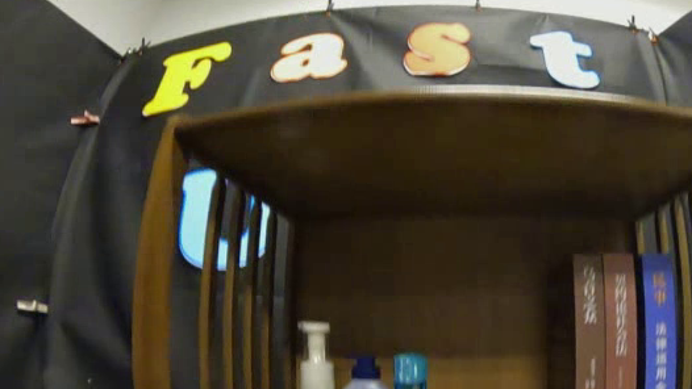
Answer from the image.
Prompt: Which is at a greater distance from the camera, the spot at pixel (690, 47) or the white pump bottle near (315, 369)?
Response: the spot at pixel (690, 47)

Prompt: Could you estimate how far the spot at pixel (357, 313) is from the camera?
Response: ~60.4 centimeters

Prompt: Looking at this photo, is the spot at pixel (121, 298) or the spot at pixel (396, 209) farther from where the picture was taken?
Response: the spot at pixel (121, 298)

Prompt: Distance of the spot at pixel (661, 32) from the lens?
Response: ~118.0 centimeters

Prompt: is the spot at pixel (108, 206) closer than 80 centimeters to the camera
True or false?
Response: false

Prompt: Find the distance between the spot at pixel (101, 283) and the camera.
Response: ~106.0 centimeters

